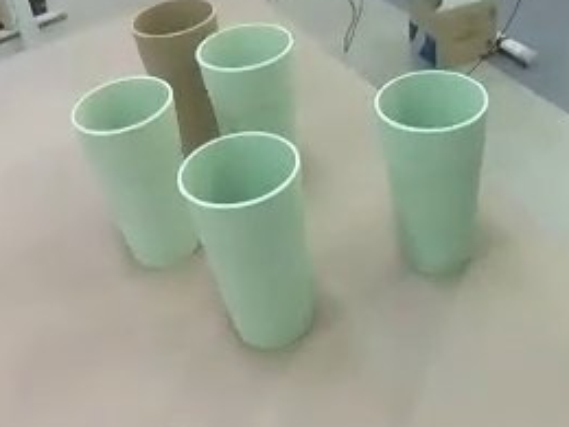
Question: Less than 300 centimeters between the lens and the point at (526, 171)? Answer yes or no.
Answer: Yes

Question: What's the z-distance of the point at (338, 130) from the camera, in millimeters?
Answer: 865 millimeters

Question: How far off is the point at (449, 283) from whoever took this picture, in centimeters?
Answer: 66.3 centimeters

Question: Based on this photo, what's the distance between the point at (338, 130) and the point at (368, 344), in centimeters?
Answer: 31.2 centimeters

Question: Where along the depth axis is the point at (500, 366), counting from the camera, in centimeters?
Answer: 58.5 centimeters

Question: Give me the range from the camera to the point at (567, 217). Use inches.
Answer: 77.9 inches

